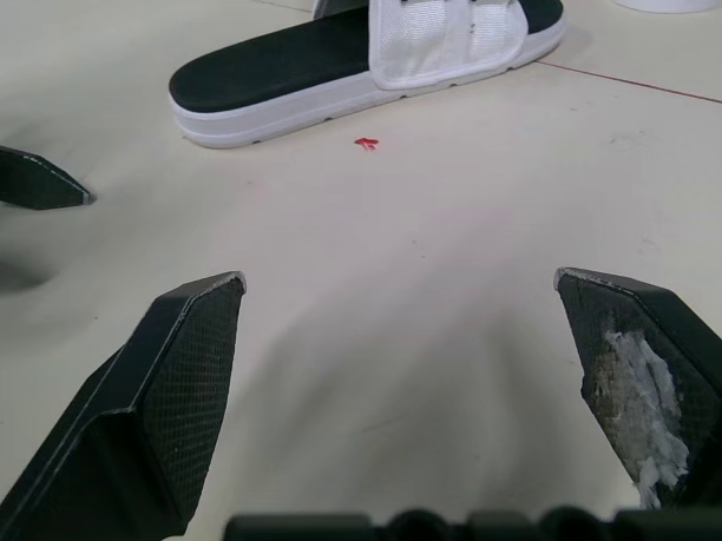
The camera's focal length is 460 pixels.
what is distance of point (328, 388) to the camera
Give it in m.

about 0.147 m

Compute the norm of the vector from point (464, 304) to point (419, 414). Give it in m.

about 0.044 m

For this image, determine the depth of point (464, 304). Give it in m.

about 0.162 m

Distance of point (321, 157) from camera < 0.4 m? Yes or no?

yes

From where the camera sits, does point (485, 58) lie nearer than point (632, 315)? Yes or no?

no

camera to point (216, 309) distance pls
Give it in m.

about 0.085 m

